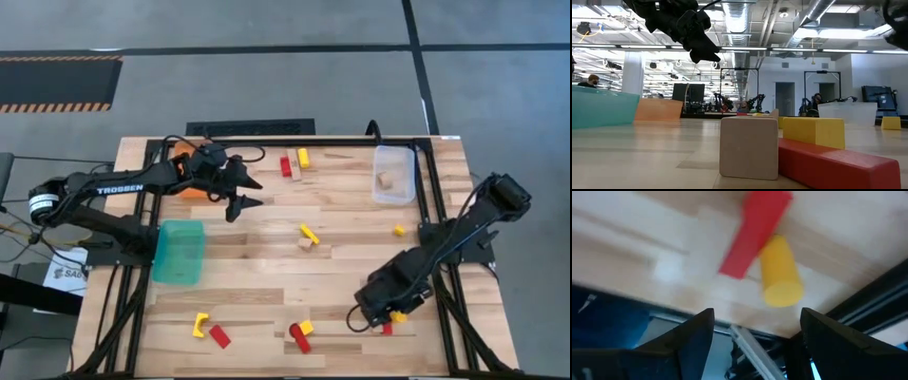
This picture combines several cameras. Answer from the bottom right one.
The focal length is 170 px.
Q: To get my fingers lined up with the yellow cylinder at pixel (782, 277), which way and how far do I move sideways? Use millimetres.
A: Right: 19 millimetres
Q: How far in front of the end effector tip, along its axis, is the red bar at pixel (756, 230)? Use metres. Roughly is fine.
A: 0.05 metres
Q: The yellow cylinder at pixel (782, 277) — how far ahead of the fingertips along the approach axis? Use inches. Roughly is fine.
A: 1 inch
